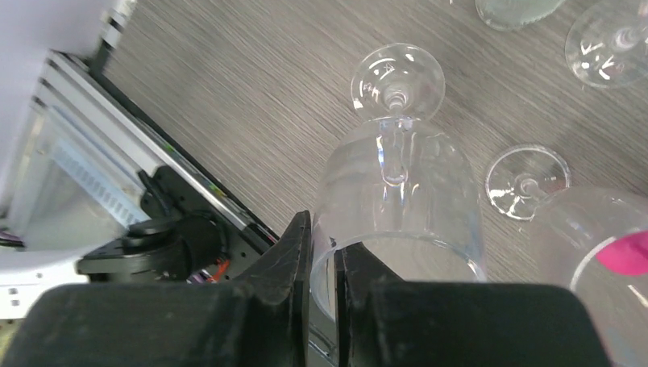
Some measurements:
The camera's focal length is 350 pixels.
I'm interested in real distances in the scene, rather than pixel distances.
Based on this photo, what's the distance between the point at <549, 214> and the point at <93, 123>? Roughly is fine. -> About 52 centimeters
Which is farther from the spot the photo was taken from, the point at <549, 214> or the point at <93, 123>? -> The point at <93, 123>
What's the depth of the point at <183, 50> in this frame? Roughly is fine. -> About 39 centimeters
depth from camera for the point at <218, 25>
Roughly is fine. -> About 37 centimeters
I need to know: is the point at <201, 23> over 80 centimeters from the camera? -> No
